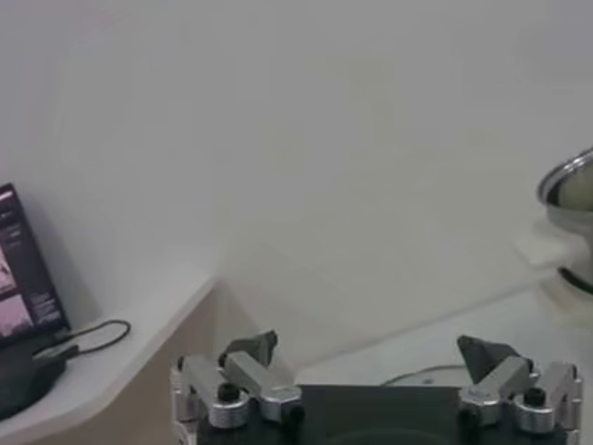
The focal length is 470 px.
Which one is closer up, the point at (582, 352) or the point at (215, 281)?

the point at (582, 352)

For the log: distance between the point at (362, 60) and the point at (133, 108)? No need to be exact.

about 36 cm

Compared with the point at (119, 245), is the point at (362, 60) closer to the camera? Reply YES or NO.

YES

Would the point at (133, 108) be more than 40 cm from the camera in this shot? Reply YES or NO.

YES

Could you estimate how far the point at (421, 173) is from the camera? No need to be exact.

about 67 cm

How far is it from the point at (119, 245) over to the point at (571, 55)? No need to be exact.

about 74 cm

